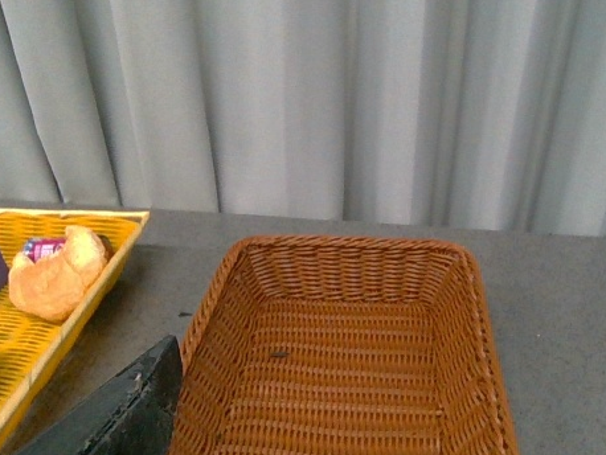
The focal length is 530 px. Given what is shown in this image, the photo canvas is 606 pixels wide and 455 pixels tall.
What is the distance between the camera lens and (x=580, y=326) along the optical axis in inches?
20.00

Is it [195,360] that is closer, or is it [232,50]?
[195,360]

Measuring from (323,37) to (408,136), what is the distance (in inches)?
6.15

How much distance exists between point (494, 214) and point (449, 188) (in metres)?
0.070

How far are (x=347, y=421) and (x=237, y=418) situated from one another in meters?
0.086

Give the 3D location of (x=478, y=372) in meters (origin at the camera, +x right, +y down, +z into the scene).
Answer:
(0.130, 0.108, 0.381)

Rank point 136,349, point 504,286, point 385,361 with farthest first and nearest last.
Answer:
point 504,286, point 136,349, point 385,361

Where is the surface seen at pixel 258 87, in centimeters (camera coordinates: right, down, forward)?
(-5.2, -16.7, 63.8)

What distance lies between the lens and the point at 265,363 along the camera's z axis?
46.6 centimetres

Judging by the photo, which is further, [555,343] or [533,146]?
[533,146]

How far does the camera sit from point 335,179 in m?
0.697

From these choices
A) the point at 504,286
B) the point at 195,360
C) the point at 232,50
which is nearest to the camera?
the point at 195,360

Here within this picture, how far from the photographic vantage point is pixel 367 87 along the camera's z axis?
0.640m

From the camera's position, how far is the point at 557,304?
0.539 meters

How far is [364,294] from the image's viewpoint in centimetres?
53.7

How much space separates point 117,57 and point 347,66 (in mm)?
278

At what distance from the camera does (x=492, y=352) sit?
0.391 m

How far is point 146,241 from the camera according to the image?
681 mm

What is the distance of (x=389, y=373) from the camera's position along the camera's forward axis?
448 millimetres

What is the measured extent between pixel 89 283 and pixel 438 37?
1.493 feet

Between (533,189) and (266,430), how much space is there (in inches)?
19.10

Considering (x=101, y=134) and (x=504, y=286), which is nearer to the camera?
(x=504, y=286)

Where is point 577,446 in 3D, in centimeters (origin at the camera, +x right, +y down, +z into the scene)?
(21.2, 17.0, 38.9)
